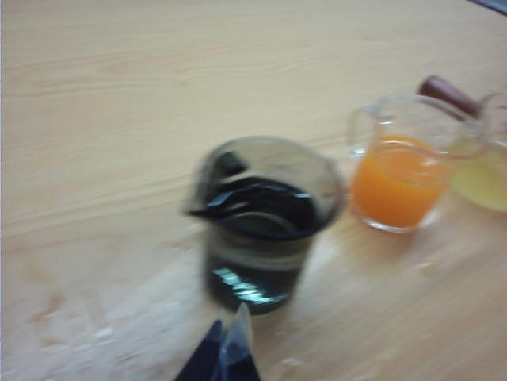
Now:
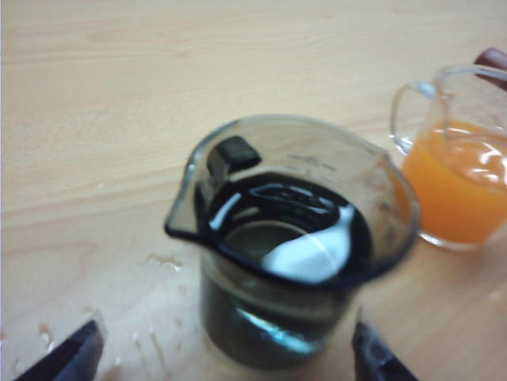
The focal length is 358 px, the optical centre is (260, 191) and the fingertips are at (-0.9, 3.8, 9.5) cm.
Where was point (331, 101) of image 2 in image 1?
[304, 121]
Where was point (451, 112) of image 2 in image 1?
[392, 128]
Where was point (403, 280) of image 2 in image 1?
[353, 254]
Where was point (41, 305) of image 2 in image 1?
[85, 277]
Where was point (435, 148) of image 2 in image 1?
[376, 156]
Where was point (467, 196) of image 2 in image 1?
[399, 190]
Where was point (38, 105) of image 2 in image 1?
[67, 129]
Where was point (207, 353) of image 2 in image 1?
[206, 306]
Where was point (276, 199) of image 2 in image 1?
[258, 195]
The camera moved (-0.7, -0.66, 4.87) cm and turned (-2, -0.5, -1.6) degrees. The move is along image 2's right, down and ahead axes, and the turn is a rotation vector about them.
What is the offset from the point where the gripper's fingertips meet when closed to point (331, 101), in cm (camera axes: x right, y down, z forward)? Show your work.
In image 1: (304, 121)
Lens distortion: small
Without the rotation = (304, 121) rotated by (2, 0.5, 1.6) degrees = (310, 109)
Shift in x = 310 - 331 = -21 px
Pixels from centre = 310 - 260 = 50 px
Depth = (focal length · move right - pixels from centre · move ahead) / shift = (358 · (-0.7) - 50 · 4.87) / (-21) = (-250.6 - 243.5) / (-21) = -494.1 / (-21) = 23.5 cm
Right of the camera = (x - centre x) · depth / focal length = (331 - 260) · 23.5 / 358 = 4.7 cm
Down from the camera = (y - centre y) · depth / focal length = (101 - 191) · 23.5 / 358 = -5.9 cm
Offset = (right, down, depth) - fingertips = (4.7, -5.9, 23.5) - (-0.9, 3.8, 9.5) = (5.6, -9.7, 14.0) cm
If I closed now, would that point be between the fingertips? no
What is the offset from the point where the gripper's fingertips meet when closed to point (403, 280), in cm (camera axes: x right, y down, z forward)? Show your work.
In image 1: (353, 254)
Lens distortion: small
Without the rotation = (353, 254) rotated by (2, 0.5, 1.6) degrees = (354, 244)
Shift in x = 354 - 403 = -49 px
Pixels from centre = 354 - 260 = 94 px
Depth = (focal length · move right - pixels from centre · move ahead) / shift = (358 · (-0.7) - 94 · 4.87) / (-49) = (-250.6 - 457.78) / (-49) = -708.38 / (-49) = 14.5 cm
Right of the camera = (x - centre x) · depth / focal length = (403 - 260) · 14.5 / 358 = 5.8 cm
Down from the camera = (y - centre y) · depth / focal length = (280 - 191) · 14.5 / 358 = 3.6 cm
Offset = (right, down, depth) - fingertips = (5.8, 3.6, 14.5) - (-0.9, 3.8, 9.5) = (6.7, -0.2, 5.0) cm
If I closed now, would that point be between the fingertips? no
